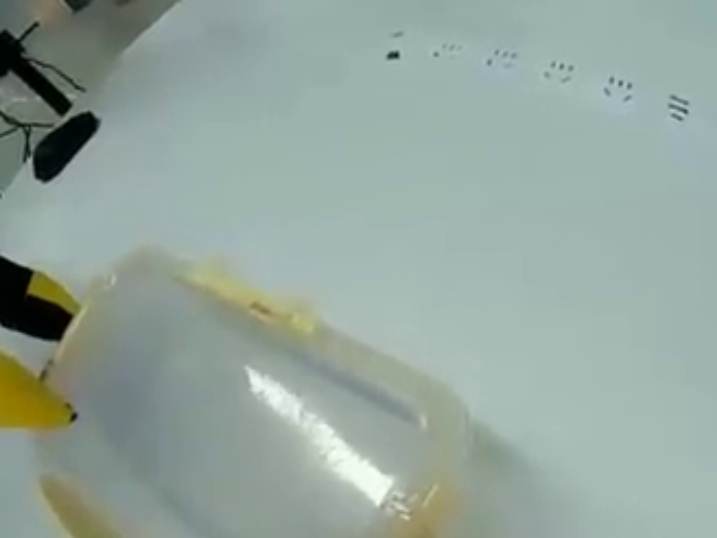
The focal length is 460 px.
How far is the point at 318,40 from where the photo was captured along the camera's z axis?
38.9 cm

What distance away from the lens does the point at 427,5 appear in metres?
0.37

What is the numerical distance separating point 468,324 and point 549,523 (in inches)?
3.80

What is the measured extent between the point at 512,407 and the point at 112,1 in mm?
5288

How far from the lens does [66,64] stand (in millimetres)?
3040

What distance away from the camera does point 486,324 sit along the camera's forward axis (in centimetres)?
20.7

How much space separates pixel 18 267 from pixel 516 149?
0.903 ft

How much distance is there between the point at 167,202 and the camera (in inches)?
13.07

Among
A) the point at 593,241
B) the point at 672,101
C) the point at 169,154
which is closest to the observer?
the point at 593,241

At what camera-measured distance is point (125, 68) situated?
54.5 centimetres

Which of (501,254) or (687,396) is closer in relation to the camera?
(687,396)

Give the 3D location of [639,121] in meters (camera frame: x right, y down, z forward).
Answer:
(0.176, -0.098, 0.240)

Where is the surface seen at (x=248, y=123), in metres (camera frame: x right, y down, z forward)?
(-0.085, -0.119, 0.349)

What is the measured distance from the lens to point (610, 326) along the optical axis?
18.7 centimetres

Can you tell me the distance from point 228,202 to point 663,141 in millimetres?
286

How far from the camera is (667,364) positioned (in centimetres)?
16.9

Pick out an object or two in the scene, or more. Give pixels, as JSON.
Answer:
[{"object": "container", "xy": [256, 434]}]

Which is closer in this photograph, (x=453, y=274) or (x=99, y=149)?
(x=453, y=274)
